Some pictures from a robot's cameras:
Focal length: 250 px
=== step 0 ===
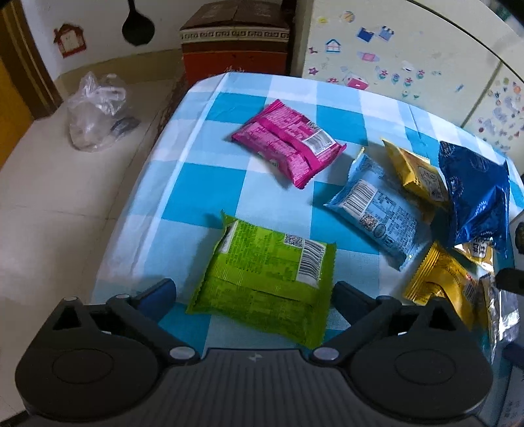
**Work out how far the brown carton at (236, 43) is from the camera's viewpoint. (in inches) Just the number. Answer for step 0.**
14.1

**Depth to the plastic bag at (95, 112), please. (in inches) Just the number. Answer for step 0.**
18.3

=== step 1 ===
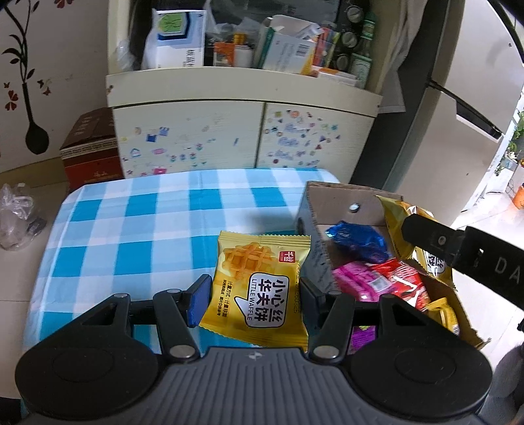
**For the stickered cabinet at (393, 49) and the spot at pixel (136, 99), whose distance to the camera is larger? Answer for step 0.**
spot at pixel (136, 99)

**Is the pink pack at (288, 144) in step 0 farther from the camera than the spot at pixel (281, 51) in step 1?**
no

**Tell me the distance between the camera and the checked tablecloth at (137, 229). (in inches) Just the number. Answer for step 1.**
13.2

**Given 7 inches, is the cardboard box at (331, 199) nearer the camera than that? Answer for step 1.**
no

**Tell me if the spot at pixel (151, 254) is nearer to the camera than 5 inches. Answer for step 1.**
no

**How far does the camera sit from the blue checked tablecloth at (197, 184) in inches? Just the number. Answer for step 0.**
7.3

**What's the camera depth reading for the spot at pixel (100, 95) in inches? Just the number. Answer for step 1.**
25.1

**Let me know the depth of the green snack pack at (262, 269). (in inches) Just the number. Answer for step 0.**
5.6

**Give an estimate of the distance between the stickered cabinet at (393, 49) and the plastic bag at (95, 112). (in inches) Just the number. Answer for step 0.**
24.7

